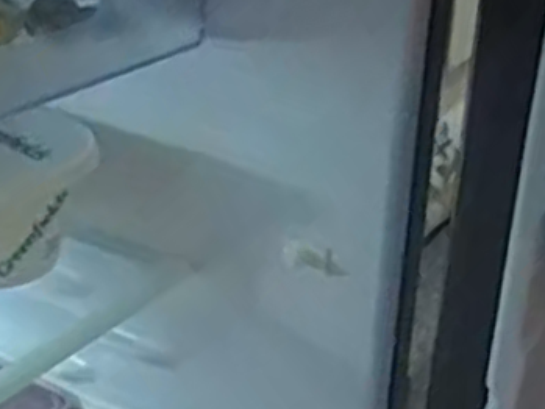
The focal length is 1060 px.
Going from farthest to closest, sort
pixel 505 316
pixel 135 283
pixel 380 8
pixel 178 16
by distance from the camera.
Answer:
pixel 135 283 > pixel 178 16 > pixel 380 8 > pixel 505 316

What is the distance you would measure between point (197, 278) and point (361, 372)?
100 millimetres

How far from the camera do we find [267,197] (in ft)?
1.691

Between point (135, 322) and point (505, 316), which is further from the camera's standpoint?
point (135, 322)

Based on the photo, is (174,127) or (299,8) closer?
(299,8)

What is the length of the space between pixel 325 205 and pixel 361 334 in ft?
0.220

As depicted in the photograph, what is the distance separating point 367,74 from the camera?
18.43 inches

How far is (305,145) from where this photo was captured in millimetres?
496

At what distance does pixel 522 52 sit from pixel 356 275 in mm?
166

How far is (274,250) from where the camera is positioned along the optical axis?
522 millimetres

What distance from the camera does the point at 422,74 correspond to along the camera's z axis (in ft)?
1.523

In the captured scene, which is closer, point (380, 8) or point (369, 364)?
point (380, 8)

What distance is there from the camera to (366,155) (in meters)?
0.480

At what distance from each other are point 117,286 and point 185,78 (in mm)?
134

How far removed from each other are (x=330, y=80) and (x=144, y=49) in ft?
0.315

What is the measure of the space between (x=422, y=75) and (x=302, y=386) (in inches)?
7.02

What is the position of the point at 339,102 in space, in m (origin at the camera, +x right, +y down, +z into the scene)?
(0.030, -0.046, 0.479)

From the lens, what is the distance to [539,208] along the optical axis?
0.363 m

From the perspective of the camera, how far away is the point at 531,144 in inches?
14.27

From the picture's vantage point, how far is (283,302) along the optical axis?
0.529 m

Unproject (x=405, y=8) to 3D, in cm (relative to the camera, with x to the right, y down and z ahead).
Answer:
(5.6, -8.3, 45.2)

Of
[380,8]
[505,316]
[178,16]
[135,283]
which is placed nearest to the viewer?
[505,316]

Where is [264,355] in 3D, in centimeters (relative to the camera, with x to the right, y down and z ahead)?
(-0.4, 7.9, 55.1)
